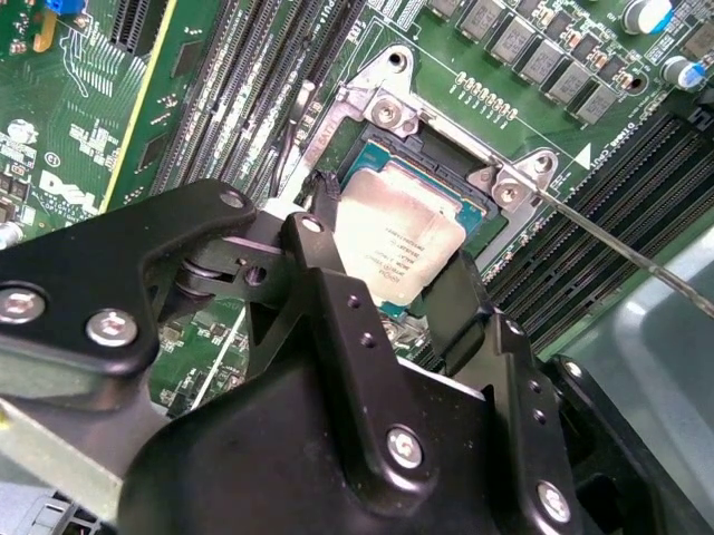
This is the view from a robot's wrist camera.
Along the camera's viewing axis, the socket lever at 625,254 is 0.11 metres out.
Of the two, the open socket at 442,167 and the spot at pixel 642,489, the farther is the open socket at 442,167.
The scene depth at the spot at pixel 172,50 is 0.11 metres.
